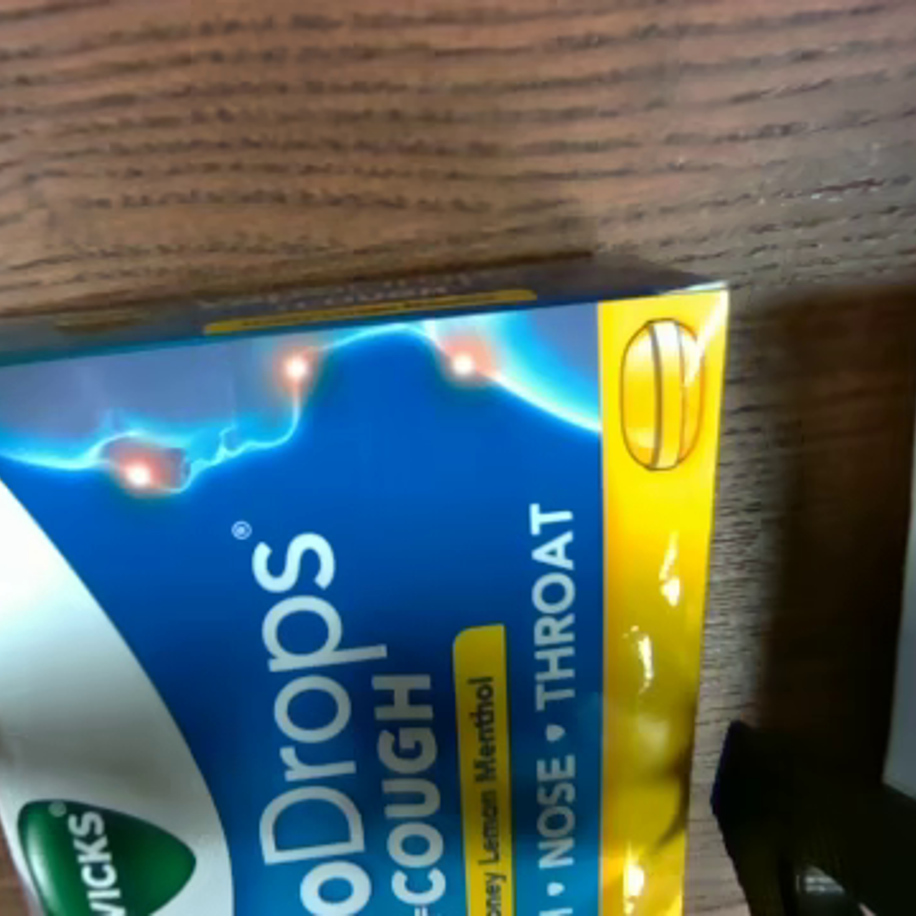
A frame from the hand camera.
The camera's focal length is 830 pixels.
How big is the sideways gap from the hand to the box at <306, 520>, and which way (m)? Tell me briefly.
Measured left/right from the fingertips, the box at <306, 520> sits 0.003 m to the left.
